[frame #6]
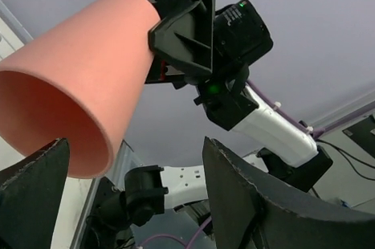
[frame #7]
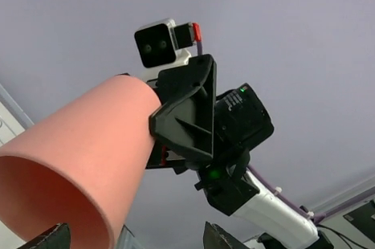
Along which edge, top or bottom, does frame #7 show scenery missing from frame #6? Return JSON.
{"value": "top"}
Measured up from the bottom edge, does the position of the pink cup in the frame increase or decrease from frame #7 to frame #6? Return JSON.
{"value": "increase"}
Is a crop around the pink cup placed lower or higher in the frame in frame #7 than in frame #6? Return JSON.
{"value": "lower"}
